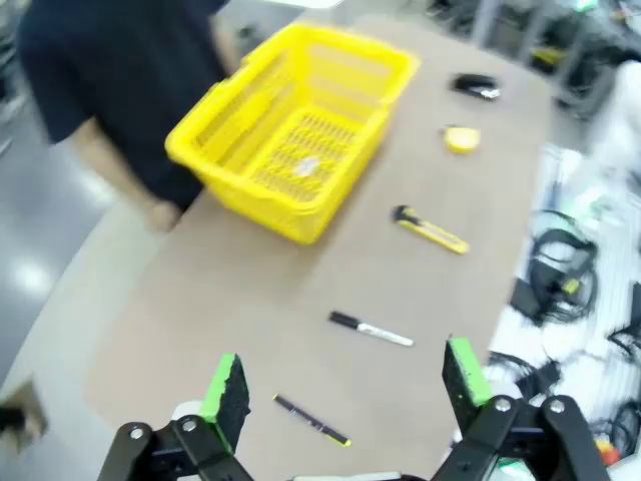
The camera sees the point at <396, 27> at a depth of 0.864 m.
Between the pen at <312, 420> and the point at <439, 306>, the distance is 0.272 m.
Of the pair the point at <406, 108> and the point at <358, 49>, the one farther out is the point at <406, 108>.
The depth of the pen at <312, 420> is 0.499 m.
